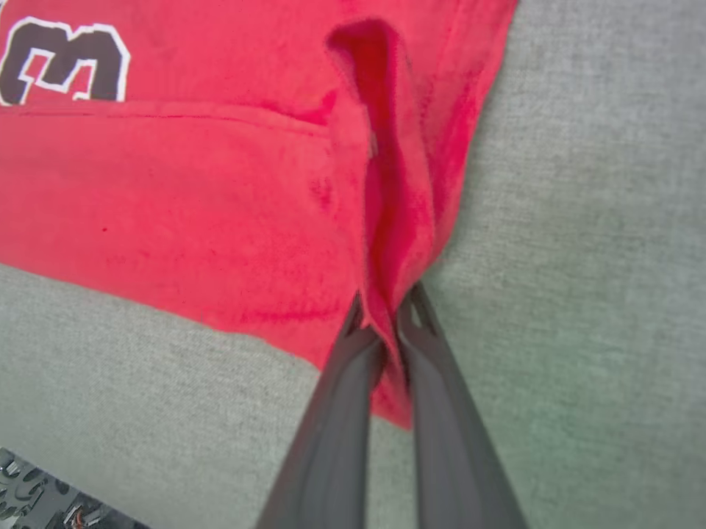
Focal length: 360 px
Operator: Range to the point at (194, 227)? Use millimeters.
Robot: 133 mm.
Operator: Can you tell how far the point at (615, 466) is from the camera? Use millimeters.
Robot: 96 mm.
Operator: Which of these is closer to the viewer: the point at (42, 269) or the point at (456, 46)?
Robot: The point at (456, 46).
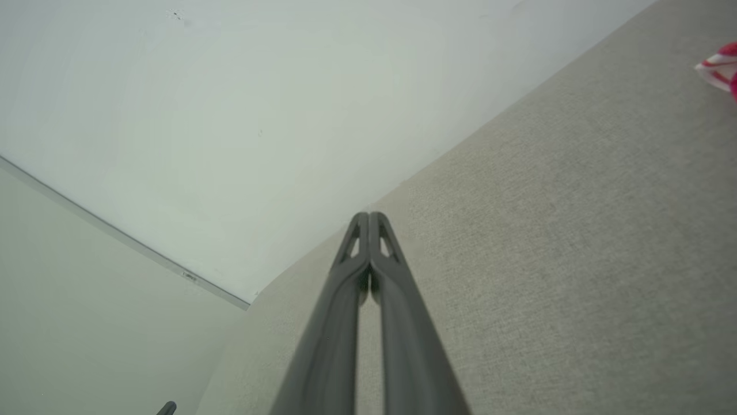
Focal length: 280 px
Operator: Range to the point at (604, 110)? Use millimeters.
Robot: 259 mm.
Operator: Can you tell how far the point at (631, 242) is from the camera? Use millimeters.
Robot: 175 mm.
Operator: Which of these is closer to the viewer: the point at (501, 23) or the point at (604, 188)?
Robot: The point at (604, 188).
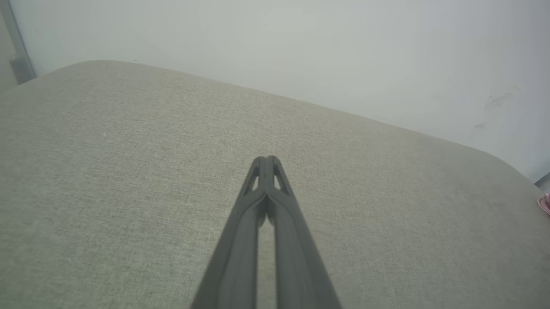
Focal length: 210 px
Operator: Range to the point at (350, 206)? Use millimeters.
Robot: 247 mm.
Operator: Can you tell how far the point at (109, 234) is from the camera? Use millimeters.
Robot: 163 mm.
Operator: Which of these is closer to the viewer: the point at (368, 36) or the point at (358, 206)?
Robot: The point at (358, 206).
